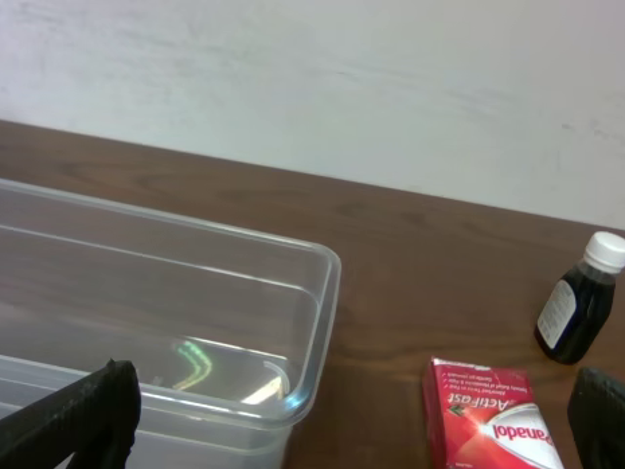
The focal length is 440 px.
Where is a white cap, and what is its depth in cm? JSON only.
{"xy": [609, 249], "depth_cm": 32.7}
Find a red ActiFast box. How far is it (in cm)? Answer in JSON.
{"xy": [489, 441], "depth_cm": 24.7}
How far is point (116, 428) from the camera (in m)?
0.09
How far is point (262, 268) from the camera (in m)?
0.28
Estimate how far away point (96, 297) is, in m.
0.31
